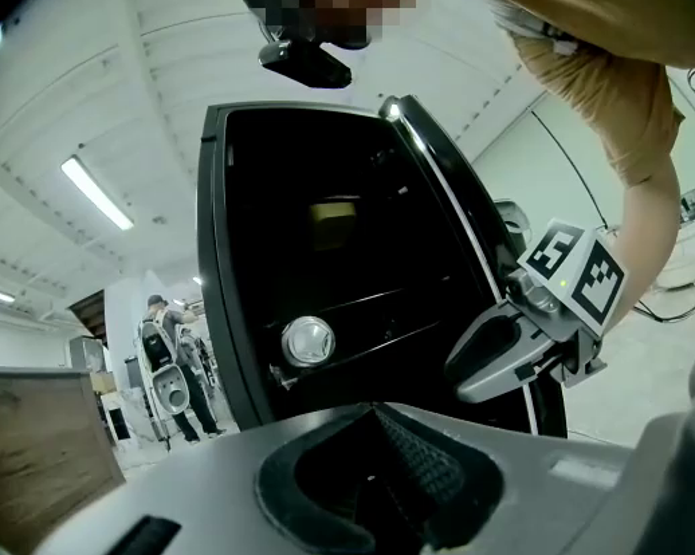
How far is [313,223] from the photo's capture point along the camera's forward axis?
1.426ft

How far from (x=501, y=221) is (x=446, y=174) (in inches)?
5.10

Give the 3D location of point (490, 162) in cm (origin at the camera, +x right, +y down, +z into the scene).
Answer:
(256.1, -223.0, 296.8)

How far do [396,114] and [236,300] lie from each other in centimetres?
47.3

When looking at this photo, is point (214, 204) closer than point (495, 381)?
No

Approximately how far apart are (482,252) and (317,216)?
32.5 centimetres

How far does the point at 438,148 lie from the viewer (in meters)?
0.32

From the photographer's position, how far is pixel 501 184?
282.2 centimetres

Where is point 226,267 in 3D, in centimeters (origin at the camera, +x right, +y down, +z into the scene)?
(-12.6, -1.2, 19.8)

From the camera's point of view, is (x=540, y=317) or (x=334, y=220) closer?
(x=540, y=317)

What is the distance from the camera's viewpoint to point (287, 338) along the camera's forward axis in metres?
0.22

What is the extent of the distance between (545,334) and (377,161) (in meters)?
0.44

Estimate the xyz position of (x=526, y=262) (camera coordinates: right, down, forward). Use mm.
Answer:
(182, -20, 160)

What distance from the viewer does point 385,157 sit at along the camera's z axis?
40.3 centimetres

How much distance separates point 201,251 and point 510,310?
33.8 cm

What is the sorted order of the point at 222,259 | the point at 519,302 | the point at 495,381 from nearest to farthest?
the point at 495,381, the point at 519,302, the point at 222,259

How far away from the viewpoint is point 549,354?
0.11 metres

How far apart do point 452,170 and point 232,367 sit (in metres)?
0.42

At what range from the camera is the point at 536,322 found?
0.425ft

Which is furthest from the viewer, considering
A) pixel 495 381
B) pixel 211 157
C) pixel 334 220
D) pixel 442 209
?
pixel 334 220

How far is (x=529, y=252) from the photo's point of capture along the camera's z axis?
0.528 feet

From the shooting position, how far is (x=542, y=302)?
0.13 m
